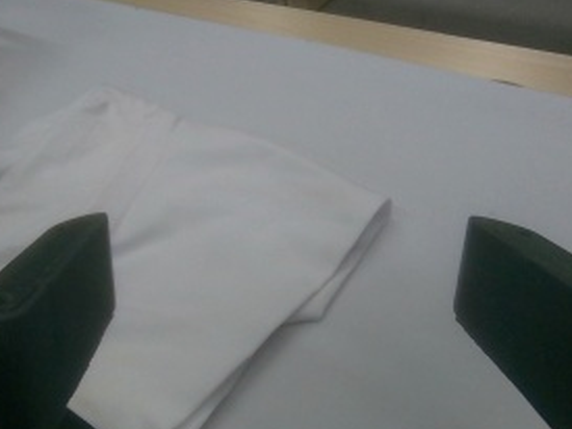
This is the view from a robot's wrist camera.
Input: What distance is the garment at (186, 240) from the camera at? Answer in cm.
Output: It's about 24.1 centimetres away.
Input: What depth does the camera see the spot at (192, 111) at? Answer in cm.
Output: Maybe 32.3 centimetres.
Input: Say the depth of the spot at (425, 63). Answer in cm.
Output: 39.2 centimetres.
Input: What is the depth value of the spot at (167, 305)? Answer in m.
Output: Depth: 0.214 metres.
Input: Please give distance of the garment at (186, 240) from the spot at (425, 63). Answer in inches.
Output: roughly 10.6 inches
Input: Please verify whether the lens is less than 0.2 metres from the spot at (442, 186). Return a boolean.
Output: False
